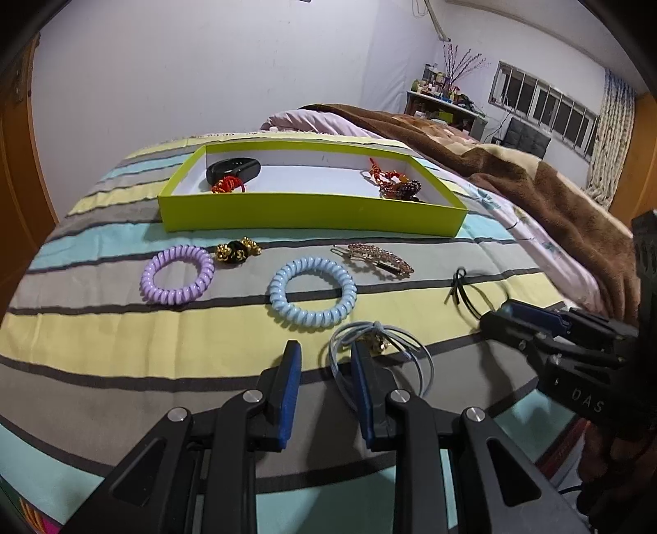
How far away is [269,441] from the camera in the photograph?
0.065 metres

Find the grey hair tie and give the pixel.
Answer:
[411,348]

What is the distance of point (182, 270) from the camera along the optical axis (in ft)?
0.501

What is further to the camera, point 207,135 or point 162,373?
point 207,135

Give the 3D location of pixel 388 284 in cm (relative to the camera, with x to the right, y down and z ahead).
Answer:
(4.4, 0.1, 17.0)

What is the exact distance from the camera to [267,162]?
28.6 centimetres

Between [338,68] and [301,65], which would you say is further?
[338,68]

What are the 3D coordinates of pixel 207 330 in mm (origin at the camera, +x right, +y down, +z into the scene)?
(-64, 26, 127)

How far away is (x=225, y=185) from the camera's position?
0.205 meters

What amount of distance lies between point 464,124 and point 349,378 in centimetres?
258.2

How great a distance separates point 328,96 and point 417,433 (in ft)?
5.964

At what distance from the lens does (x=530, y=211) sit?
469mm

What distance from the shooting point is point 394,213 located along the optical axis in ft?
0.652

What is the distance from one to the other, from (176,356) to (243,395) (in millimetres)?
61

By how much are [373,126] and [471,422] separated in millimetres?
744

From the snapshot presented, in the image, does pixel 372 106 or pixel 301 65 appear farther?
pixel 372 106

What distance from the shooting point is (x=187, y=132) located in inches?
37.31

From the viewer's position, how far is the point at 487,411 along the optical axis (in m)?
0.107
